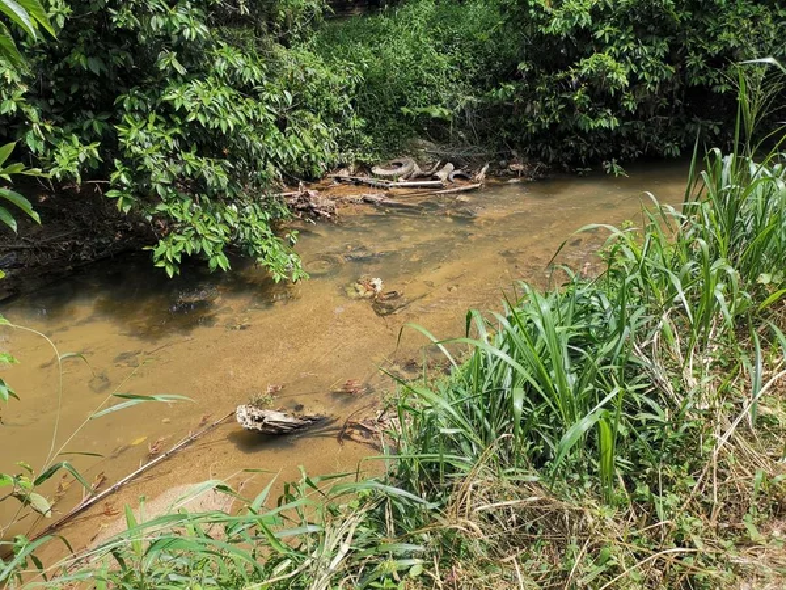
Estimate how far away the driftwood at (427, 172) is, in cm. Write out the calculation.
Edges: (407, 178), (440, 160)
Actual size ≈ 46.1 cm
Size in pixels = √((440 − 407)² + (178 − 160)²) = 38 px
Focal length ≈ 590 px
Distance = focal length × actual size ÷ size in pixels = 590 × 46.1 ÷ 38 = 715.8 cm
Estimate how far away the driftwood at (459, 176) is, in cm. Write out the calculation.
Edges: (448, 177), (470, 174)
Actual size ≈ 27.3 cm
Size in pixels = √((470 − 448)² + (177 − 174)²) = 22 px
Distance = focal length × actual size ÷ size in pixels = 590 × 27.3 ÷ 22 = 732.1 cm
